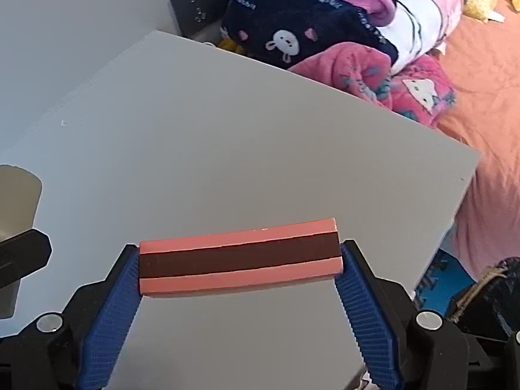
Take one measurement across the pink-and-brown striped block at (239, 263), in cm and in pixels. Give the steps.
Physical size ≈ 1.8 cm
Edge pixels: (236, 232), (243, 288)
Size in the image = √((243 − 236)² + (288 − 232)²) = 56 px
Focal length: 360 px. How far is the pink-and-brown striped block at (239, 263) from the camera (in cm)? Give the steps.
Depth = focal length × physical size ÷ size in the image = 360 × 1.8 ÷ 56 = 11.6 cm
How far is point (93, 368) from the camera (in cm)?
6.7
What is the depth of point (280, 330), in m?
0.223
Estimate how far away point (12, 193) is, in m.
0.155
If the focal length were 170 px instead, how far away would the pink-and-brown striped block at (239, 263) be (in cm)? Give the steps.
Depth = focal length × physical size ÷ size in the image = 170 × 1.8 ÷ 56 = 5.5 cm
